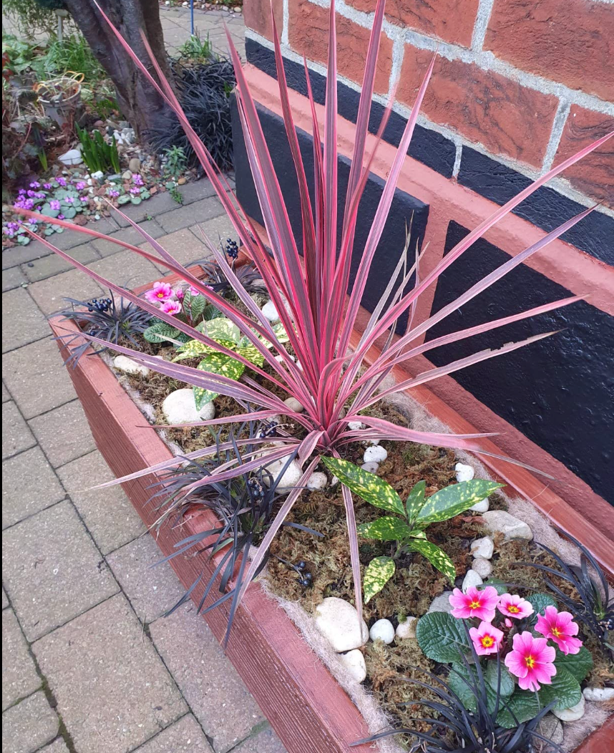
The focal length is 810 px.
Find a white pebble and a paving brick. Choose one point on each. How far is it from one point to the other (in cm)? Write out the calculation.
White pebble: pixel (186, 408), depth ≈ 99.9 cm
Paving brick: pixel (101, 502), depth ≈ 124.0 cm
Difference across the image ≈ 22.5 cm
Depth difference = 124.0 − 99.9 = 24.1 cm
Distance = √(difference across the image² + depth difference²) = √(22.5² + 24.1²) = 33.0 cm
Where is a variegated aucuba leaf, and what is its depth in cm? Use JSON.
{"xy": [455, 500], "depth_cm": 83.1}
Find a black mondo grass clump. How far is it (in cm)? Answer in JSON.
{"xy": [231, 512], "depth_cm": 86.9}
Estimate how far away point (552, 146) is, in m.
0.819
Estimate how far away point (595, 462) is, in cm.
88.9
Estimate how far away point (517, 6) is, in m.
0.788
